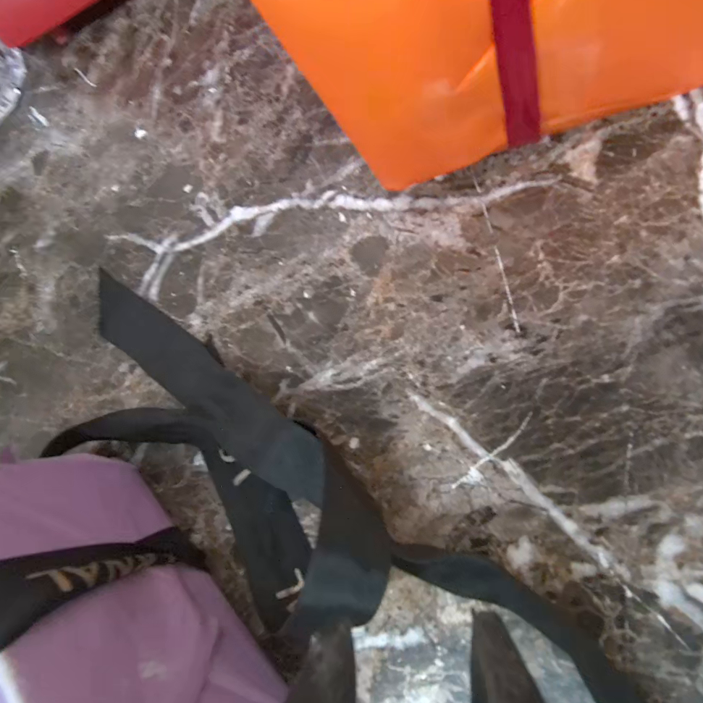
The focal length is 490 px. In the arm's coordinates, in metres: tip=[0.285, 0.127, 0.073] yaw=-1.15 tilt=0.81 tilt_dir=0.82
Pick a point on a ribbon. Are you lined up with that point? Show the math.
Ribbon: at (321, 533)
Going straight down, the gripper lands at: (490, 591)
Offset right in the image ≈ -0.038 m
Offset up in the image ≈ 0.016 m
Image right, in the arm's axes = (cos(yaw), sin(yaw)) = (cos(-1.15), sin(-1.15)) = (0.408, -0.913)
Image up, in the arm's axes = (-sin(yaw), cos(yaw)) = (0.913, 0.408)
Move = offset right × image right + offset up × image up = -0.038 × (0.408, -0.913) + 0.016 × (0.913, 0.408) = (-0.001, 0.041) m
Goal = tip + move = (0.285, 0.127) + (-0.001, 0.041) = (0.284, 0.168) m
Distance to move = √((-0.001)² + 0.041²) = 0.041 m
Lined up (within 0.02 m)? 0.041 ≥ 0.02, so no
